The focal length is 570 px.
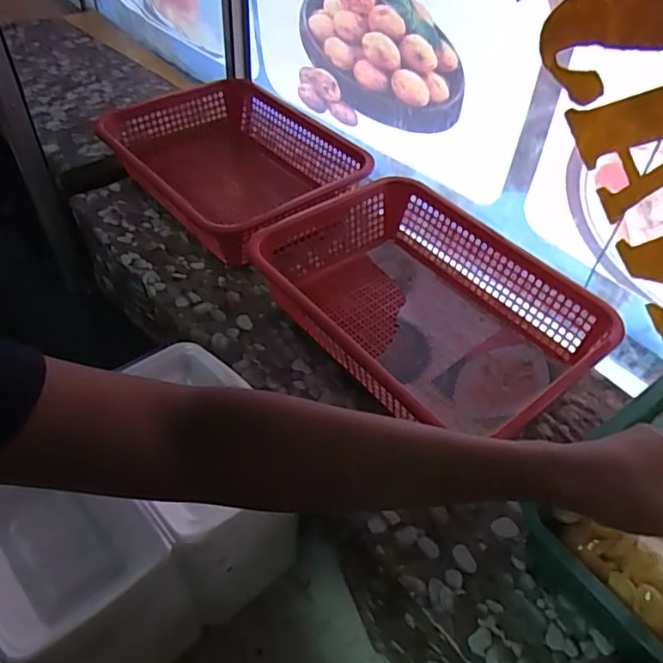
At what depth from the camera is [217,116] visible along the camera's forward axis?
3.064 ft

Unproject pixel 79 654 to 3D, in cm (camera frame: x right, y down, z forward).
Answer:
(-18.5, 23.7, 41.5)

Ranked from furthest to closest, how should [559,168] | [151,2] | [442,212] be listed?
[151,2]
[559,168]
[442,212]

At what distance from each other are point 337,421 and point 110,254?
50.2 centimetres

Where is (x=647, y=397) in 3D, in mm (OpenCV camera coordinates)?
(294, 61, 529)

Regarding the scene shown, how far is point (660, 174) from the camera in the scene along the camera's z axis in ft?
1.63

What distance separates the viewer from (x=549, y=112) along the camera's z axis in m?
0.74

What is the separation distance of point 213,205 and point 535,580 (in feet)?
2.05

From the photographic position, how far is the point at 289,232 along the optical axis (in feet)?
2.19

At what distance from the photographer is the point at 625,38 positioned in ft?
1.54

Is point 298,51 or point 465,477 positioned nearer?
point 465,477

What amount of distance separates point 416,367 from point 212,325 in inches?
9.40

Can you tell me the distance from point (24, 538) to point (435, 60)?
767 millimetres

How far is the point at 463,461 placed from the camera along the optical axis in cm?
36.2

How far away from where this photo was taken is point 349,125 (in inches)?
40.38

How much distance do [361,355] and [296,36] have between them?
0.81 meters

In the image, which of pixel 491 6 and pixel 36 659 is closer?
pixel 36 659

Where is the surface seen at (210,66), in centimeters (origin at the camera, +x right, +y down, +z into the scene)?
(-26.3, -57.6, 123.3)

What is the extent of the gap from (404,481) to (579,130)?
14.91 inches

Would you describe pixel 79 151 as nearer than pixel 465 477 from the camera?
No

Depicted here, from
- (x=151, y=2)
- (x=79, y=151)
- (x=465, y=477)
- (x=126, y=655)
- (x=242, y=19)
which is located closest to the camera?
(x=465, y=477)

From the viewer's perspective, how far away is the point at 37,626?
416 mm

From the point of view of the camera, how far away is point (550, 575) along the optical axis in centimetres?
48.7
